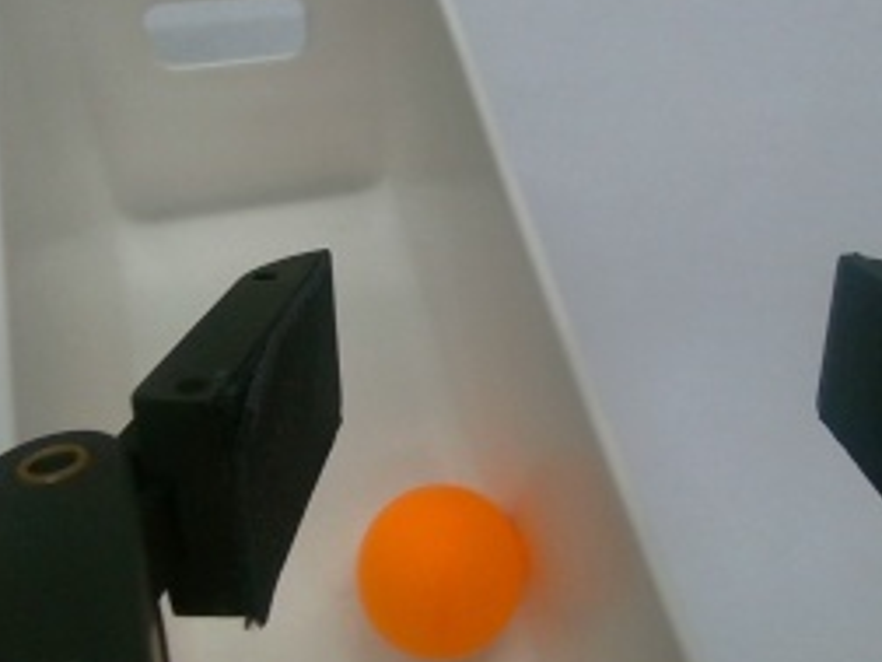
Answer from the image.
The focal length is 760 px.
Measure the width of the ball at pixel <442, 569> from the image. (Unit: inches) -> 1.6 inches
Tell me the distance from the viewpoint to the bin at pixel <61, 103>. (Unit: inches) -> 7.5 inches
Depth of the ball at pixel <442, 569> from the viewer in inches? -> 7.2 inches
